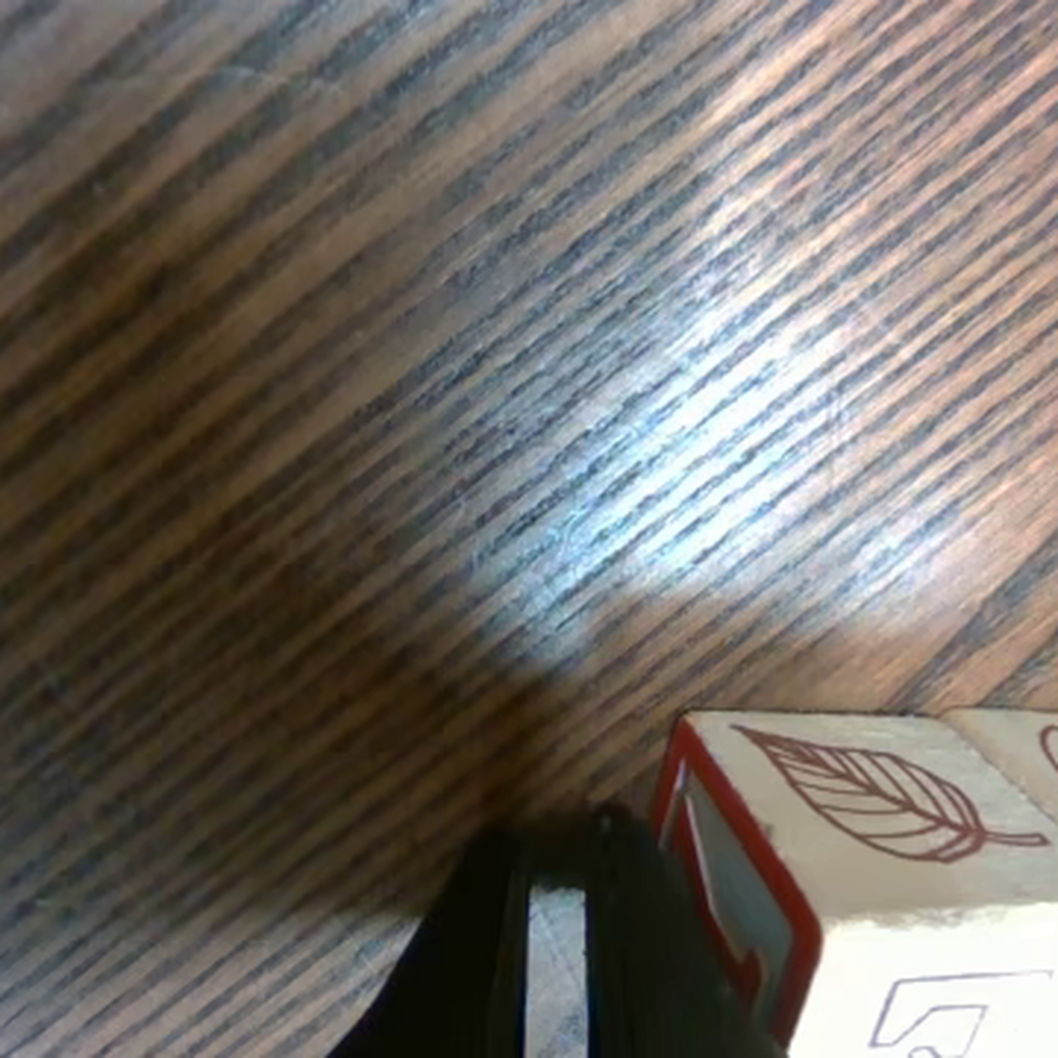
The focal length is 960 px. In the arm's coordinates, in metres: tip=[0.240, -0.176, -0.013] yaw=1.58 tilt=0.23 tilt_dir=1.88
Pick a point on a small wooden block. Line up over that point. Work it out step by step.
Small wooden block: at (927, 930)
Going straight down, the gripper lands at: (528, 859)
Gap right in the picture ≈ 0.022 m
Gap up in the picture ≈ 0.016 m (as if seen from straight overhead; perspective puts the point's pixel below the landing spot)
Picture right, in the arm's axes = (cos(yaw), sin(yaw)) = (cos(1.58), sin(1.58)) = (-0.009, 1.000)
Picture up, in the arm's axes = (-sin(yaw), cos(yaw)) = (-1.000, -0.009)
Move = gap right × picture right + gap up × picture up = 0.022 × (-0.009, 1.000) + 0.016 × (-1.000, -0.009) = (-0.016, 0.022) m
New position = tip + move = (0.240, -0.176) + (-0.016, 0.022) = (0.224, -0.154) m
Distance to move = √((-0.016)² + 0.022²) = 0.027 m
Lined up before the move (within 0.02 m)? 0.027 ≥ 0.02, so no
